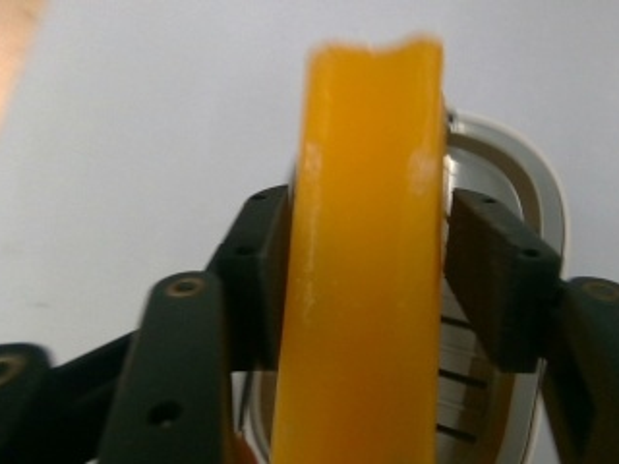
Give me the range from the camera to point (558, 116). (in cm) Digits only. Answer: 17.1
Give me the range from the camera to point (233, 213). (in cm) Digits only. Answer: 18.9
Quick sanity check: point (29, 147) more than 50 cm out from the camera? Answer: nope
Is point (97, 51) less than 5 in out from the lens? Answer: nope
